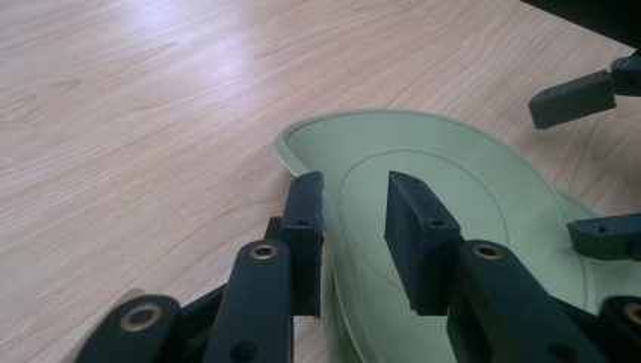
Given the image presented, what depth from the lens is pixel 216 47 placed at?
0.250 m

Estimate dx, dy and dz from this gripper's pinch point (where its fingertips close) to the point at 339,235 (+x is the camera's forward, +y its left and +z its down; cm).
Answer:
(2.9, 0.2, 1.6)

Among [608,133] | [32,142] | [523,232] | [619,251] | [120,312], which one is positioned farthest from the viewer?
[608,133]

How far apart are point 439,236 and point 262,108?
16.7cm

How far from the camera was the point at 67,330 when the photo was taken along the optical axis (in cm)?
13.1

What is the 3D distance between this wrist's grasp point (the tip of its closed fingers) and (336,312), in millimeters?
45

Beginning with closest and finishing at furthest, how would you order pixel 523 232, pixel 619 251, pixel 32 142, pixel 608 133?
pixel 619 251 → pixel 523 232 → pixel 32 142 → pixel 608 133

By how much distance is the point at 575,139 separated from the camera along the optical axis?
0.730ft

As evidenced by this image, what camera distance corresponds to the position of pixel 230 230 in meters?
0.162

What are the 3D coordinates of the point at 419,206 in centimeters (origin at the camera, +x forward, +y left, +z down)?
(8.3, -2.5, 0.6)

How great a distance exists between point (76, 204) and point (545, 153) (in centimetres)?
27.5

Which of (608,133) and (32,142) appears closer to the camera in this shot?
(32,142)

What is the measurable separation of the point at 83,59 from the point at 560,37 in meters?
0.398

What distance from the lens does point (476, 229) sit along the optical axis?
0.162m

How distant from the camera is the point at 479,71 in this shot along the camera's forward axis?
0.259m

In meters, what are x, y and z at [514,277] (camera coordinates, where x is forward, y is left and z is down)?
(0.061, -0.036, 0.018)

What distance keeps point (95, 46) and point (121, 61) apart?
1.14 inches

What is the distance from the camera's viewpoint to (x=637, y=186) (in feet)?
0.665

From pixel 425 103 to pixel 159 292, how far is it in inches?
7.81

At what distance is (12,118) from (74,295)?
0.418ft

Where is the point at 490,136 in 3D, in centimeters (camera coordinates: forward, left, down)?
(19.1, -9.9, -2.6)

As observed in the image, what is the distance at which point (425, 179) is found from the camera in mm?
178

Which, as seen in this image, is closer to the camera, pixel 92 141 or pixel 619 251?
pixel 619 251

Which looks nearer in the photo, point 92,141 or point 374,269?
point 374,269

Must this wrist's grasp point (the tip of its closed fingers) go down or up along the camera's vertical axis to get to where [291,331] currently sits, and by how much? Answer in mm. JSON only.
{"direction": "down", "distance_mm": 18}

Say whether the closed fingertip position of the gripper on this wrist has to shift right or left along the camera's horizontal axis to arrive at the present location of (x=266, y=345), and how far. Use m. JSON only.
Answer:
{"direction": "left", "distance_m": 0.017}

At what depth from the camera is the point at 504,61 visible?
27.0 centimetres
